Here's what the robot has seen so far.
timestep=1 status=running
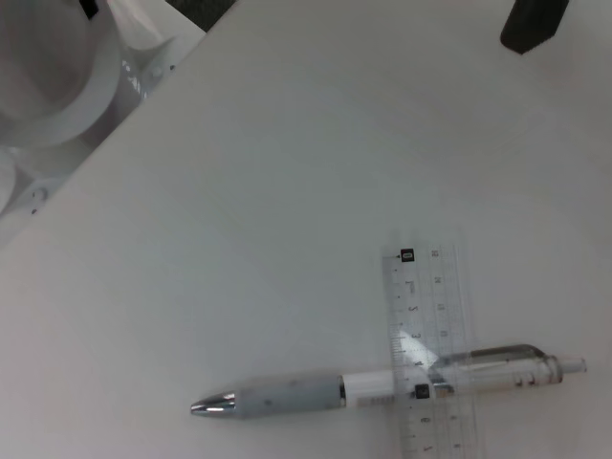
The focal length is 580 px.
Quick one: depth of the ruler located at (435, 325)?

22.5 cm

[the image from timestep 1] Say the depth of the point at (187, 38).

68.0 cm

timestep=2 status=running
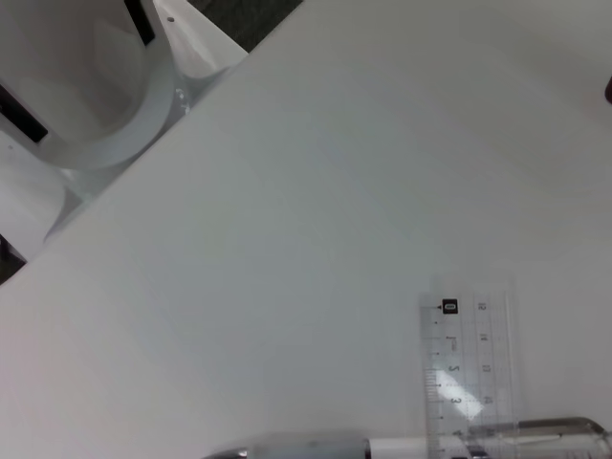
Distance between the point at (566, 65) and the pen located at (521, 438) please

14.3 cm

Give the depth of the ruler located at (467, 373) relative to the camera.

20.0 cm

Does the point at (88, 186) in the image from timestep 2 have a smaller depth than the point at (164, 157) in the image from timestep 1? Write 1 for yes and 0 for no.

0

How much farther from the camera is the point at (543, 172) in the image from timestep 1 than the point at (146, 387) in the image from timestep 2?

4.2 cm

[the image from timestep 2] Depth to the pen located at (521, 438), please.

19.5 cm

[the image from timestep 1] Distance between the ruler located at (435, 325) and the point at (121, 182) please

13.5 cm

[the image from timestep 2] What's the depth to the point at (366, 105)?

22.7 cm

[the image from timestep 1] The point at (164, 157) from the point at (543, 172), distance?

15.6 cm

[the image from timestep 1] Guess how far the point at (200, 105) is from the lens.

23.7 cm

